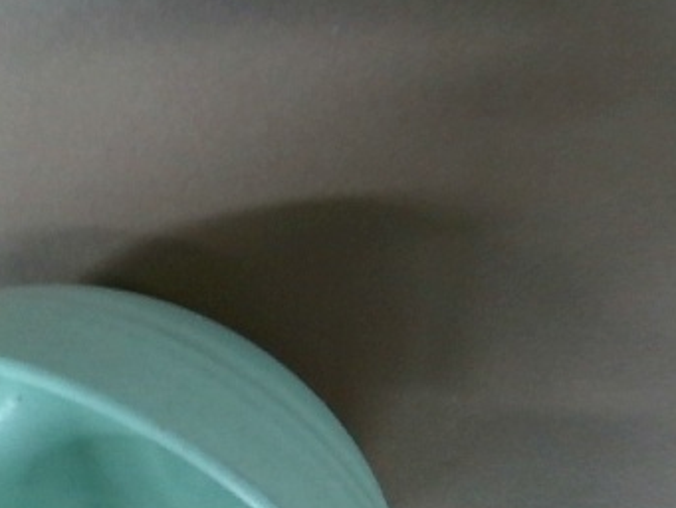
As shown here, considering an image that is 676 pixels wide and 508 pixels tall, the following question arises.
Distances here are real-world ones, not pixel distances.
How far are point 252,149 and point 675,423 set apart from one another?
94 millimetres

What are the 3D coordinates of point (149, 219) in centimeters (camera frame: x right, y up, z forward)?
(-3.8, 0.7, 15.5)

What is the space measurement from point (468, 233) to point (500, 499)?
0.211 ft

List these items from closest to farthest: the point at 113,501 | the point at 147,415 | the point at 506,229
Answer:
the point at 147,415
the point at 506,229
the point at 113,501

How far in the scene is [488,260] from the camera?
0.459 feet

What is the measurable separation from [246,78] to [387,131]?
0.085 feet

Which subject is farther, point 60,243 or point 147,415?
point 60,243

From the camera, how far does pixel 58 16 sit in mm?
139

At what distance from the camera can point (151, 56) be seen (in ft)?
0.453

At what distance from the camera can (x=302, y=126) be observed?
13.7 cm

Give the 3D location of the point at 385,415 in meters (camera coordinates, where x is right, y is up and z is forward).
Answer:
(0.010, -0.035, 0.164)

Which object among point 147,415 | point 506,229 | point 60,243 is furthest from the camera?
point 60,243

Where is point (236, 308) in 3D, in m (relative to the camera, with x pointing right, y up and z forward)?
(-0.021, -0.012, 0.161)

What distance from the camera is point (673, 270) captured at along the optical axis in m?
0.130

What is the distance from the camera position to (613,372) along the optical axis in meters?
0.142

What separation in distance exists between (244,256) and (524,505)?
3.18 inches

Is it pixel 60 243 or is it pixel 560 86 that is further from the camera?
pixel 60 243

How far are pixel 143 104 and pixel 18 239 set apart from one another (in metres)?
0.048

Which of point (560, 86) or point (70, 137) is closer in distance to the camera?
point (560, 86)

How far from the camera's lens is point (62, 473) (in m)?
0.187

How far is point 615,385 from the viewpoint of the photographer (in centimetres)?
14.3

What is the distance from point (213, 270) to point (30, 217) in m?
0.041

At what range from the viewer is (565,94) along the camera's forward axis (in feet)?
0.403
